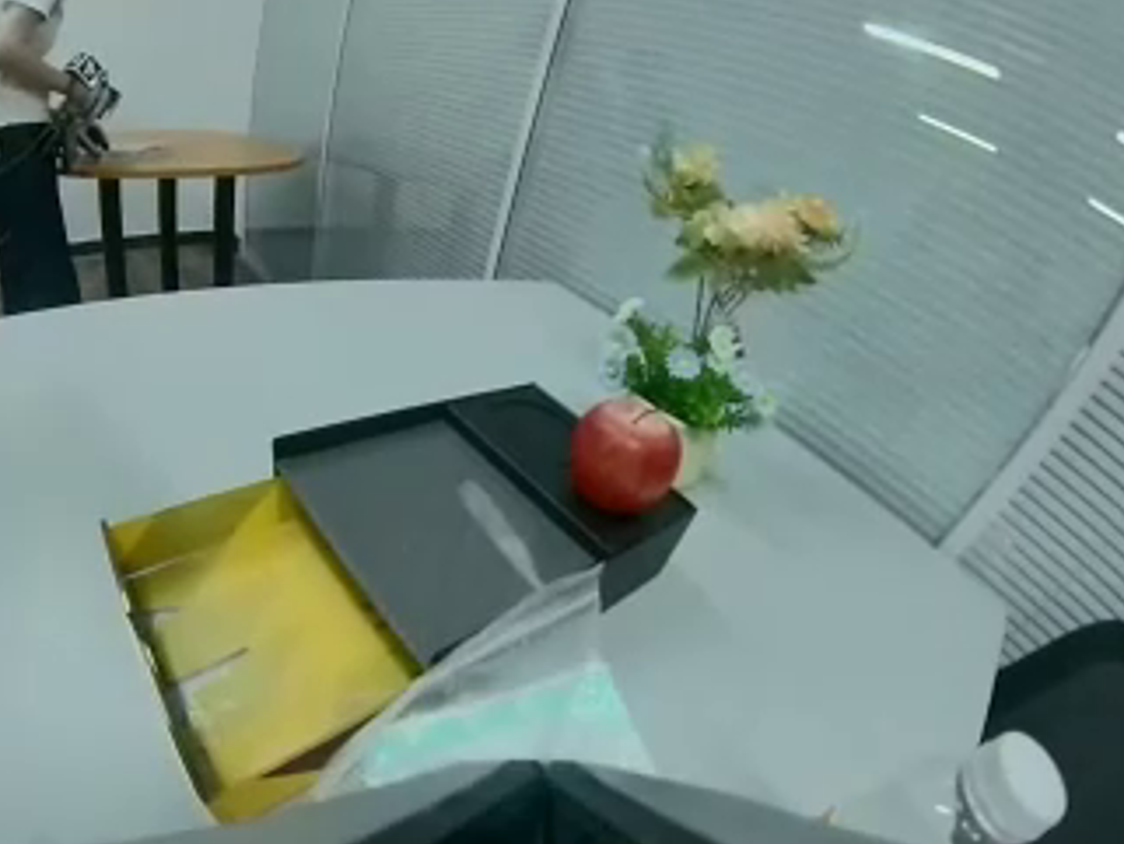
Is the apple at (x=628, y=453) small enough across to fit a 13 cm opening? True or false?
true
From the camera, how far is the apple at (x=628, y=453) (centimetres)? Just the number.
34.3
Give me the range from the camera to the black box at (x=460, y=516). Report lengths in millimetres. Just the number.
356
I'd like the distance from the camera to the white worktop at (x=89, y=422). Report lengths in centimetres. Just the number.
39.7
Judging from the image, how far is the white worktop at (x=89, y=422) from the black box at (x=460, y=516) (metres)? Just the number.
0.373
